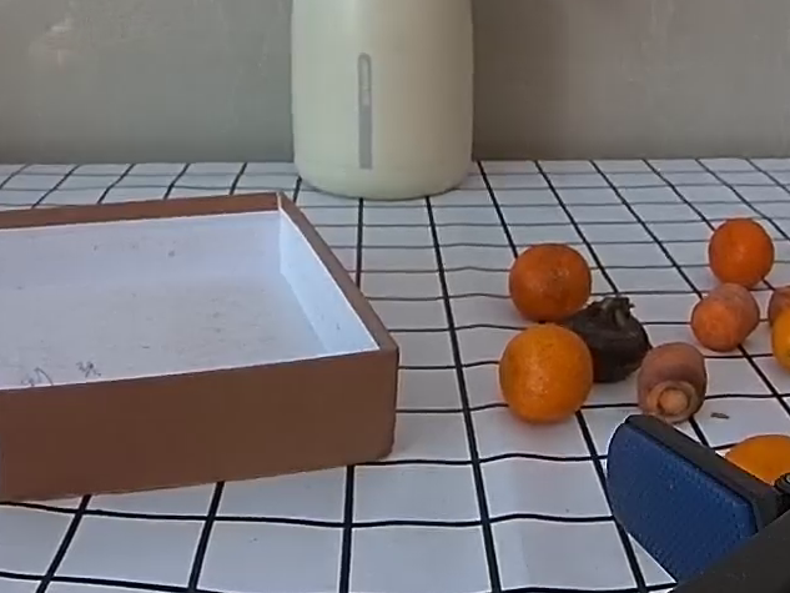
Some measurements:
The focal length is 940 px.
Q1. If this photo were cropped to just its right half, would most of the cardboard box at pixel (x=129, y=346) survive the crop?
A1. no

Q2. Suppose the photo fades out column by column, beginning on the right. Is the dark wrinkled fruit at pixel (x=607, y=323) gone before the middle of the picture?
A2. yes

